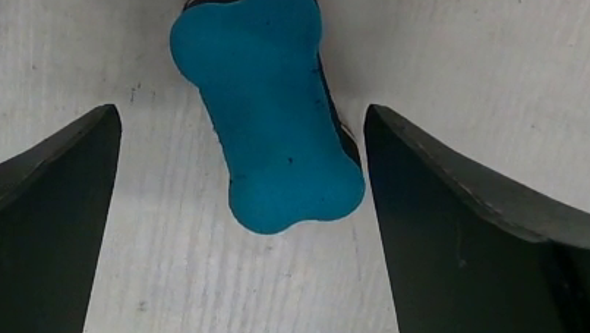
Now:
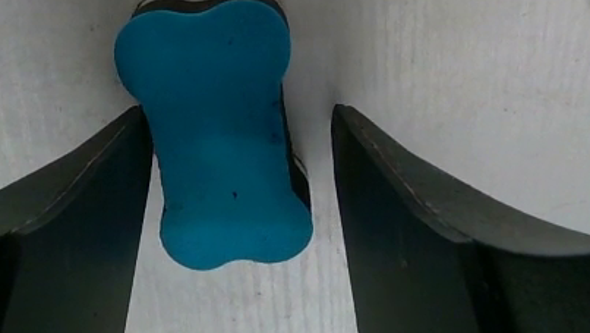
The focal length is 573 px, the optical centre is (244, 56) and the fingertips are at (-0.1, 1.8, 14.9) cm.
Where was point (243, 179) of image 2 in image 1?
[296, 146]
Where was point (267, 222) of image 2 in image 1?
[322, 183]
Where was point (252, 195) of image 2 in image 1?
[306, 160]
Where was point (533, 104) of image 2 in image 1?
[557, 127]
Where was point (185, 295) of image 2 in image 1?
[201, 236]
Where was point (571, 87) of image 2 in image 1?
out of view
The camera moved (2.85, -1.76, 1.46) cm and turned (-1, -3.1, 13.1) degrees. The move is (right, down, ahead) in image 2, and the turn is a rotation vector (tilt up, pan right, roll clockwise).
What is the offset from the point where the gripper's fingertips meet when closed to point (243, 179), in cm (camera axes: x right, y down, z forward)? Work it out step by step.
Same point in image 1: (296, 146)
Lens distortion: small
Without the rotation = (296, 146) rotated by (1, 3.1, -13.1) degrees = (345, 119)
Disparity in x = 345 − 243 = 102 px
Pixels from centre = 345 − 244 = 101 px
Depth = (focal length × move right − pixels from centre × move ahead) / disparity = (573 × 2.85 − 101 × 1.46) / 102 = (1633.05 − 147.46) / 102 = 1485.59 / 102 = 14.6 cm
Right of the camera = (x − centre x) × depth / focal length = (243 − 244) × 14.6 / 573 = 0.0 cm
Down from the camera = (y − centre y) × depth / focal length = (179 − 56) × 14.6 / 573 = 3.1 cm
From the fingertips = (right, down, depth) − fingertips = (0.0, 3.1, 14.6) − (-0.1, 1.8, 14.9) = (0.1, 1.3, -0.3) cm
Between the fingers? yes
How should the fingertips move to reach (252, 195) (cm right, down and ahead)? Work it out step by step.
Same point in image 1: (306, 160)
Lens distortion: small
Without the rotation = (306, 160) rotated by (1, 3.1, -13.1) degrees = (358, 130)
Disparity in x = 358 − 252 = 106 px
Pixels from centre = 358 − 244 = 114 px
Depth = (focal length × move right − pixels from centre × move ahead) / disparity = (573 × 2.85 − 114 × 1.46) / 106 = (1633.05 − 166.44) / 106 = 1466.61 / 106 = 13.8 cm
Right of the camera = (x − centre x) × depth / focal length = (252 − 244) × 13.8 / 573 = 0.2 cm
Down from the camera = (y − centre y) × depth / focal length = (195 − 56) × 13.8 / 573 = 3.3 cm
From the fingertips = (right, down, depth) − fingertips = (0.2, 3.3, 13.8) − (-0.1, 1.8, 14.9) = (0.3, 1.5, -1.1) cm
Between the fingers? yes
